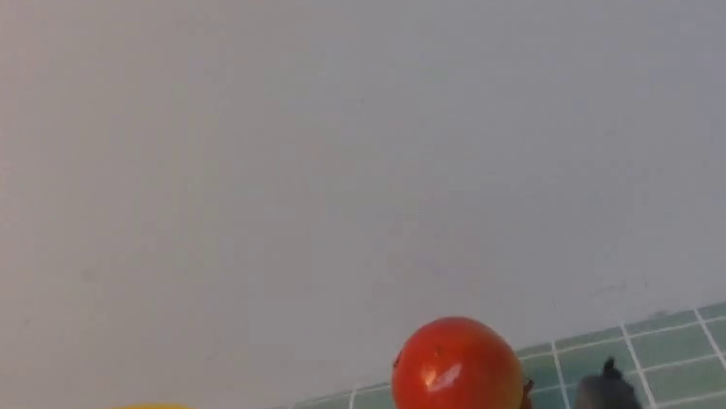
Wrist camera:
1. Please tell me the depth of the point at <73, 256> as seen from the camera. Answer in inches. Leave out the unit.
24.0
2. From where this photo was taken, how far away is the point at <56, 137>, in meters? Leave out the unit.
0.574
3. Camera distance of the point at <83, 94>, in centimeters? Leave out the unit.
56.1
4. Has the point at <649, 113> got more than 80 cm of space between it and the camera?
nope
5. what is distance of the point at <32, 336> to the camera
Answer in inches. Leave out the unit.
25.2
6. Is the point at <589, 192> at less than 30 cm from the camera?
nope
